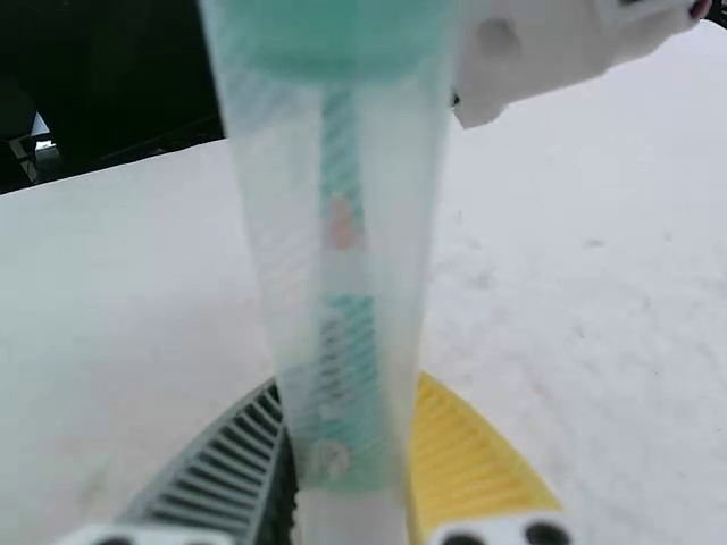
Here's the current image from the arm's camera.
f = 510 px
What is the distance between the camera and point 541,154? I'd say 42.6 centimeters.
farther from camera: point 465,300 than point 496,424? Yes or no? Yes
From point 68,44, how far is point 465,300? 50.5 centimeters
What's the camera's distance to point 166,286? That's 33.6 centimeters.
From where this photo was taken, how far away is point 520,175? I'd estimate 40.6 centimeters.
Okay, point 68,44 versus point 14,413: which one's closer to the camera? Point 14,413 is closest.
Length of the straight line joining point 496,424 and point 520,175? Around 22.3 centimeters, point to point.
